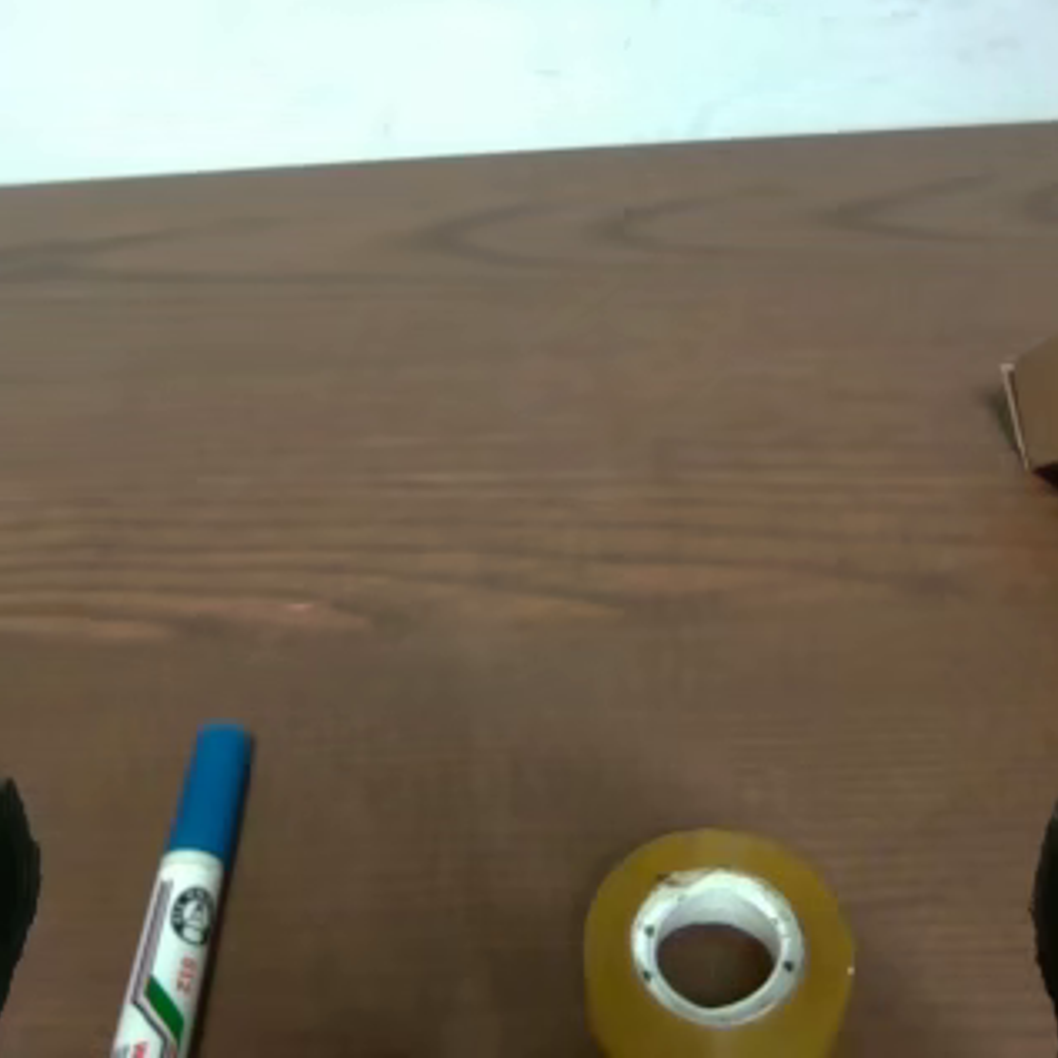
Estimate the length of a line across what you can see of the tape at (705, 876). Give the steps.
True size ~ 5.6 cm
Edge pixels: (585, 944), (852, 944)
Apparent size = 852 - 585 = 267 px
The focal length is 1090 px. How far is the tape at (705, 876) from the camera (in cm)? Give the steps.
Distance = focal length * true size / apparent size = 1090 * 5.6 / 267 = 22.9 cm
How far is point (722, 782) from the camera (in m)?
0.280
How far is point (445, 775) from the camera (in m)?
0.287
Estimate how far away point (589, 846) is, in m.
0.268
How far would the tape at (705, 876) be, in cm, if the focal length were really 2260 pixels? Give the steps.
Distance = focal length * true size / apparent size = 2260 * 5.6 / 267 = 47.4 cm
